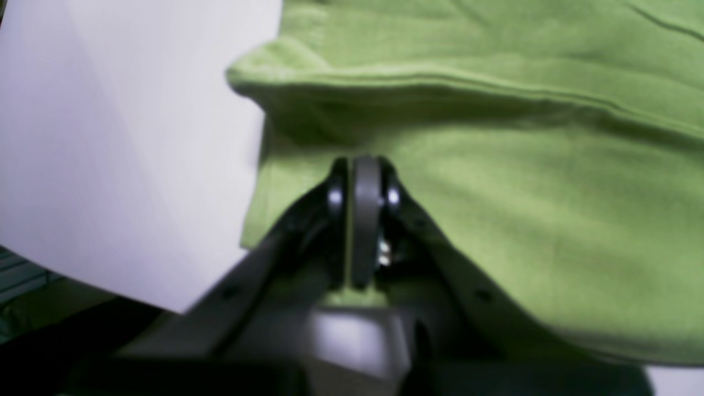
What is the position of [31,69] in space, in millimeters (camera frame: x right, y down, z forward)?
(-157, -63, 140)

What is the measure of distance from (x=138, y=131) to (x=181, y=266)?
65mm

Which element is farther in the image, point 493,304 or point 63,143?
point 63,143

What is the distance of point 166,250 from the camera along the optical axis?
140mm

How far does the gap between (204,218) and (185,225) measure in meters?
0.010

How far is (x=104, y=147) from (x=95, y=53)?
0.043 meters

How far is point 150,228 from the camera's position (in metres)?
0.140

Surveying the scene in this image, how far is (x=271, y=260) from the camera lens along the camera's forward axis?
0.073m

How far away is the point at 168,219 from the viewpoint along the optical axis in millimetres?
139

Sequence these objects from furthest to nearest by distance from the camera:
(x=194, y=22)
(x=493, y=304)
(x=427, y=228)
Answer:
(x=194, y=22)
(x=427, y=228)
(x=493, y=304)

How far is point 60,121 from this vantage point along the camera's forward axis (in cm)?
14.2

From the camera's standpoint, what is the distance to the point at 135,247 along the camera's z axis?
0.142 m

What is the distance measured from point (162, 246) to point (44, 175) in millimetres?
73

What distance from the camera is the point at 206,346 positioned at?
51mm

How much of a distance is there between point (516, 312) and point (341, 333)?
8.6cm

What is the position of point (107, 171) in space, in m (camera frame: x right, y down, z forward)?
(-0.120, -0.014, 0.141)

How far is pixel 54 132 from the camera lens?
0.143m

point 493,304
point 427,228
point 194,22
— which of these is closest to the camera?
point 493,304

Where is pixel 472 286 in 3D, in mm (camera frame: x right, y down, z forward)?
(26, 19, 67)

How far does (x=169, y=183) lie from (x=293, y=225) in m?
0.087

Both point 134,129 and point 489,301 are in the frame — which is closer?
point 489,301

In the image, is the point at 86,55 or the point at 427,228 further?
the point at 86,55

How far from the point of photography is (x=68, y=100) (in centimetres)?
14.0
